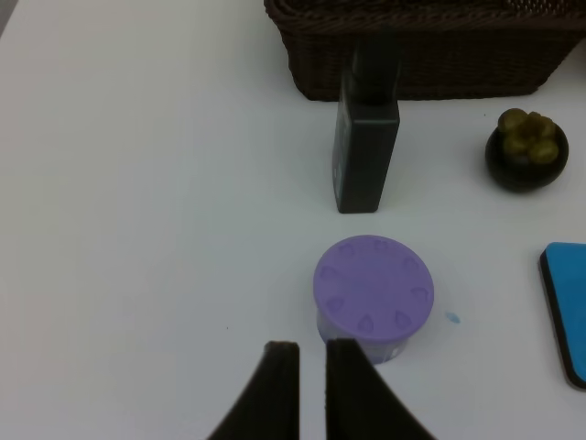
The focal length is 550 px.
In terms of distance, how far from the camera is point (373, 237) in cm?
37.2

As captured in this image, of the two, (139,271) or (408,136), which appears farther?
(408,136)

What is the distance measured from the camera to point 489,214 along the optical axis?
1.487ft

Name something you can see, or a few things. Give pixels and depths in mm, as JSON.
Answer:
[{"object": "mangosteen", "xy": [526, 148], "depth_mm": 428}, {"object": "bottle", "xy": [368, 148], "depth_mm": 384}, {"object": "purple-lidded tub", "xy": [374, 291], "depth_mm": 348}]

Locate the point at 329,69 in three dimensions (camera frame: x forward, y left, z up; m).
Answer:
(0.479, -0.027, 0.132)

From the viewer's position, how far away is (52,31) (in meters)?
0.576

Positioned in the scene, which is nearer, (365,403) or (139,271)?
(365,403)

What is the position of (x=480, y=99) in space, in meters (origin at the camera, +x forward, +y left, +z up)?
(0.533, -0.173, 0.118)

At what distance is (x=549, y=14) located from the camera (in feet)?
1.413

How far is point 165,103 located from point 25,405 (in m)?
0.285

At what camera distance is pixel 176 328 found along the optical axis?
386 millimetres

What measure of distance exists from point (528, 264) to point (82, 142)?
0.381 meters

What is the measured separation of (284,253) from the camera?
42.5 cm

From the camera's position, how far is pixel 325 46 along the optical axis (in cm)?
45.2

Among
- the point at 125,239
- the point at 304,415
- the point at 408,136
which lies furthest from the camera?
the point at 408,136

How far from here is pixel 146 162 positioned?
0.475 metres

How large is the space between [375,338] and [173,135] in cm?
27.1

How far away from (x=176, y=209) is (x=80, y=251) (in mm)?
78
